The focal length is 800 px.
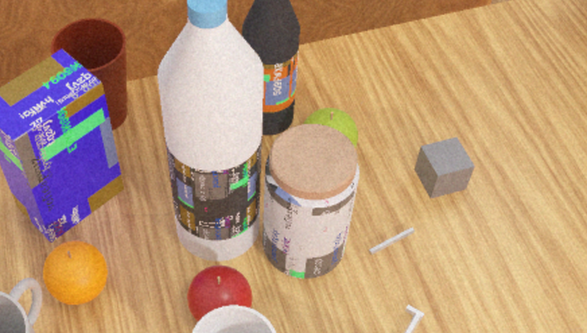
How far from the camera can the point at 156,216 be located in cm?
85.2

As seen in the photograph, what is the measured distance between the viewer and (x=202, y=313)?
0.740 meters

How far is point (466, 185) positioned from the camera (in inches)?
34.95

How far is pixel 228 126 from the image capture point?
65.6 centimetres

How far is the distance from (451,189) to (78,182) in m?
0.394

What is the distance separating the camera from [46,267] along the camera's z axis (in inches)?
29.63

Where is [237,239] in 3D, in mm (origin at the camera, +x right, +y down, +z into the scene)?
(-56, 73, 801)

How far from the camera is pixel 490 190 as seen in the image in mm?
895

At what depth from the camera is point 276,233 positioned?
76.6 cm

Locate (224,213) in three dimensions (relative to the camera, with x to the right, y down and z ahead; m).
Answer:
(-0.065, 0.045, 0.755)

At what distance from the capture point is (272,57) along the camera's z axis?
2.714ft

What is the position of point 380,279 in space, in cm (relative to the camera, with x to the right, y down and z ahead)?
(8.6, 11.4, 82.1)

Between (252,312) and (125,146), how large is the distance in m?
0.302

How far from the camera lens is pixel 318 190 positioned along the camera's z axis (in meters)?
0.698

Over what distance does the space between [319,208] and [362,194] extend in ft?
0.590
